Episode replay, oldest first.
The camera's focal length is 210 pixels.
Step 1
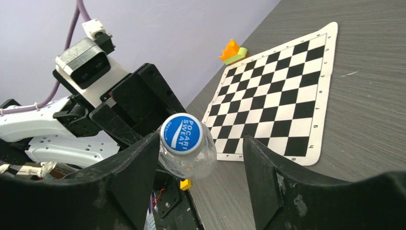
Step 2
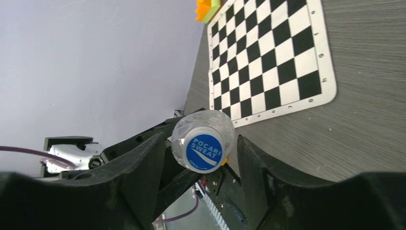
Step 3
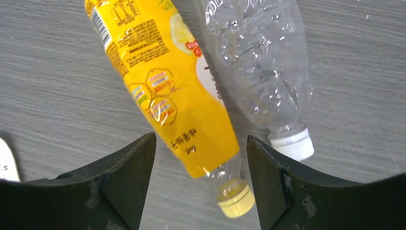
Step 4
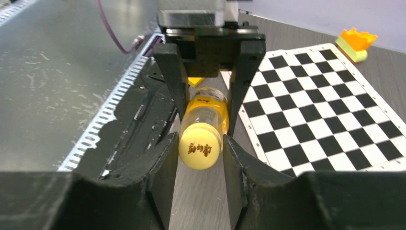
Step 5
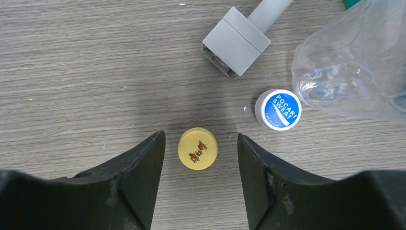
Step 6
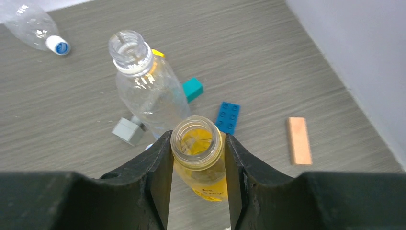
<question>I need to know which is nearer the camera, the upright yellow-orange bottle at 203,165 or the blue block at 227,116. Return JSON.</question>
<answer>{"answer": "upright yellow-orange bottle"}</answer>
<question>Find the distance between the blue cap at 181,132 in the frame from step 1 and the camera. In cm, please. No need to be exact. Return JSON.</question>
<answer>{"answer_cm": 14}</answer>
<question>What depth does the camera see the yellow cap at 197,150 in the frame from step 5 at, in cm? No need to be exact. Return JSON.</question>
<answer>{"answer_cm": 15}</answer>
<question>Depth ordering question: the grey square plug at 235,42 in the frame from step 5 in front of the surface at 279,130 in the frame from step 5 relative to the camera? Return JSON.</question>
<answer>{"answer": true}</answer>
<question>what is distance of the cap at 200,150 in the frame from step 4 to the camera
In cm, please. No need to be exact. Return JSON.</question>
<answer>{"answer_cm": 15}</answer>
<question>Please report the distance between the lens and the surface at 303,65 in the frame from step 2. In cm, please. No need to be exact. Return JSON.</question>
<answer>{"answer_cm": 32}</answer>
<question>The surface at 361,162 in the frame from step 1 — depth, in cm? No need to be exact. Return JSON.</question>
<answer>{"answer_cm": 26}</answer>
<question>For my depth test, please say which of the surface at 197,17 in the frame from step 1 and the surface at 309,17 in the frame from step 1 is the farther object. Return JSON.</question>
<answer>{"answer": "surface at 197,17 in the frame from step 1"}</answer>
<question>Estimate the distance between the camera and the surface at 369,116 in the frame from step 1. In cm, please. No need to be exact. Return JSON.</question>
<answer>{"answer_cm": 29}</answer>
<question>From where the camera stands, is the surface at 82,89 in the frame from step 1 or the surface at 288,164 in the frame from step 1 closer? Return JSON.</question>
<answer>{"answer": "surface at 288,164 in the frame from step 1"}</answer>
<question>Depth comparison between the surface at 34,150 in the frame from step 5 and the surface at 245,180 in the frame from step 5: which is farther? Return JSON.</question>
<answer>{"answer": "surface at 34,150 in the frame from step 5"}</answer>
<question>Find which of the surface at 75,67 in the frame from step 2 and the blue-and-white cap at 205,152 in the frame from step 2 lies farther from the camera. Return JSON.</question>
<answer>{"answer": "surface at 75,67 in the frame from step 2"}</answer>
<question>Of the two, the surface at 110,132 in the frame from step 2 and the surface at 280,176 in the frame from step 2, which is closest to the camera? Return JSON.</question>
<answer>{"answer": "surface at 280,176 in the frame from step 2"}</answer>
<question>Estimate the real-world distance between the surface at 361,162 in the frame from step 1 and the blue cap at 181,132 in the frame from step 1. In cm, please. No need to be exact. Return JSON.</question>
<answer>{"answer_cm": 26}</answer>
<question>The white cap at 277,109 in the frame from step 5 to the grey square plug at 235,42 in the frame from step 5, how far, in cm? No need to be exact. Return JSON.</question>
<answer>{"answer_cm": 6}</answer>
